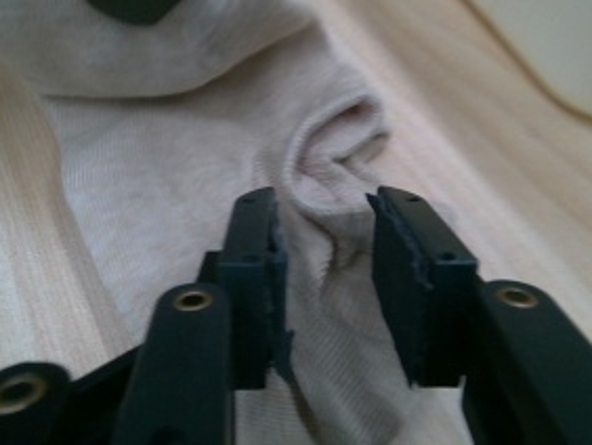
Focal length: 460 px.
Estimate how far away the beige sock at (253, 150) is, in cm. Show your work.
Real size ~ 7.6 cm
Edges: (86, 244), (366, 87)
Size in the image = sqrt((366 - 86)**2 + (244 - 87)**2) = 321 px
Distance from the camera = focal length * real size / size in the image = 460 * 7.6 / 321 = 10.9 cm
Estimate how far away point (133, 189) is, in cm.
10.7
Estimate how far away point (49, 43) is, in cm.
9.9
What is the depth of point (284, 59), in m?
0.113
